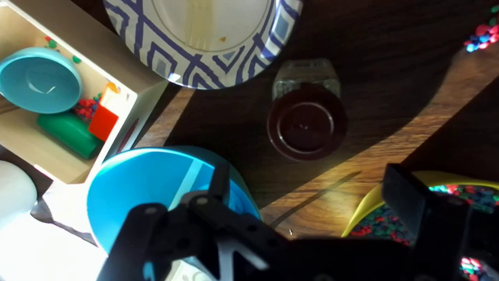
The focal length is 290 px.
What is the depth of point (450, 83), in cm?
23.5
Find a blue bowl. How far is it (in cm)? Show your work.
Position in the image: (40, 80)
Edge pixels: (41, 47), (41, 113)
Size in pixels = 113 - 47 = 66 px
True size ≈ 6.2 cm
Depth = focal length · true size / size in pixels = 290 · 6.2 / 66 = 27.2 cm
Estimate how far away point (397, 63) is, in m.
0.236
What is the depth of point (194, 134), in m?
0.300
